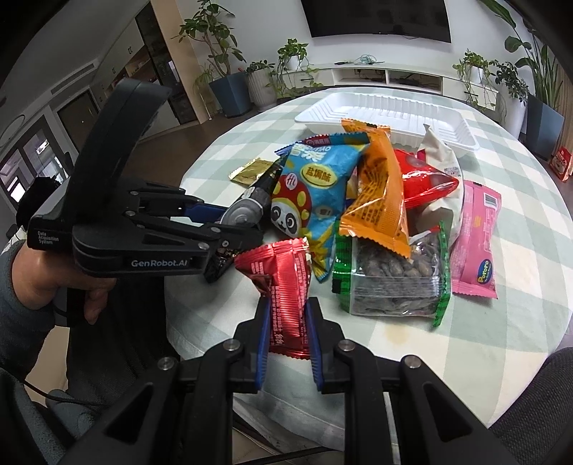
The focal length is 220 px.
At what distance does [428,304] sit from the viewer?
0.107 meters

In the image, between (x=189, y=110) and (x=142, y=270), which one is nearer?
(x=142, y=270)

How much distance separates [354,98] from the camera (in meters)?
0.372

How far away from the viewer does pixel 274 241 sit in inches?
7.49

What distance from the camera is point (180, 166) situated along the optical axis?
1712 millimetres

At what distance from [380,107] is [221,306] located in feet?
1.476

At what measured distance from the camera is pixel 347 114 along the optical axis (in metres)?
0.356

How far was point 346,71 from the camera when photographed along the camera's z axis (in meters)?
1.561

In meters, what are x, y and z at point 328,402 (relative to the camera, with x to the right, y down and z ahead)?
(0.023, 0.089, 0.101)

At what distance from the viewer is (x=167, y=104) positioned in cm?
238.6

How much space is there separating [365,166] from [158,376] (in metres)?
0.150

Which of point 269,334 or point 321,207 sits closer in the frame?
point 269,334

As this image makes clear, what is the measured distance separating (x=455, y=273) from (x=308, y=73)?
2162 millimetres

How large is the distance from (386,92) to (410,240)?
0.553 metres

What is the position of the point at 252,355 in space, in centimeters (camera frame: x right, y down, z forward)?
(-1.3, 4.1, 7.5)

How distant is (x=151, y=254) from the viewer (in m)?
0.098

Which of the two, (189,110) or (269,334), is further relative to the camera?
(189,110)

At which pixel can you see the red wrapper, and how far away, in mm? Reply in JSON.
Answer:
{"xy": [283, 286], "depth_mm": 111}
